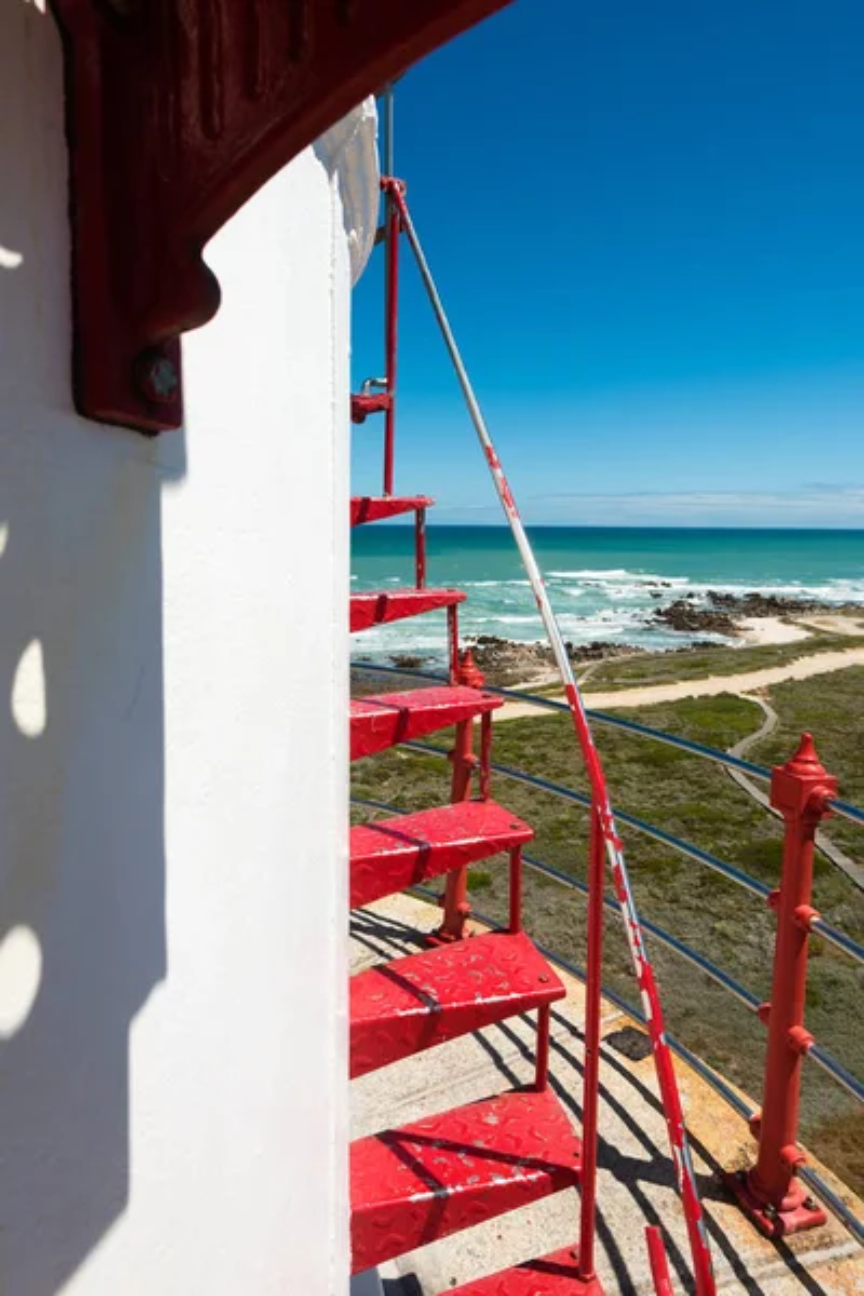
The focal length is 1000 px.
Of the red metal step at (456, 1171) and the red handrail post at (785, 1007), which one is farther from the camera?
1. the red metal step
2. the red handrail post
2. the red handrail post

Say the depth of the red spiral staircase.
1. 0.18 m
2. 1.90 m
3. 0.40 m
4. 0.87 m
2. 1.90 m

